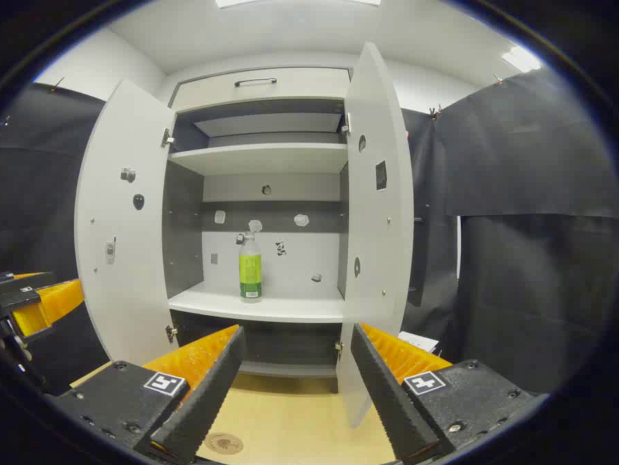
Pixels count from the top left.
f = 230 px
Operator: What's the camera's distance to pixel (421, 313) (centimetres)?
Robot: 102.8 cm
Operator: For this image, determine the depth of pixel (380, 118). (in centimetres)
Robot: 26.0 cm
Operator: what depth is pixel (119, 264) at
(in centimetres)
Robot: 30.5 cm
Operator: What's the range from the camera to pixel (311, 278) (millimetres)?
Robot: 772 mm
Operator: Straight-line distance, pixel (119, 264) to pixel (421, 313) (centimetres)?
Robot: 130.5 cm
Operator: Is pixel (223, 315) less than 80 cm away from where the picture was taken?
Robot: yes
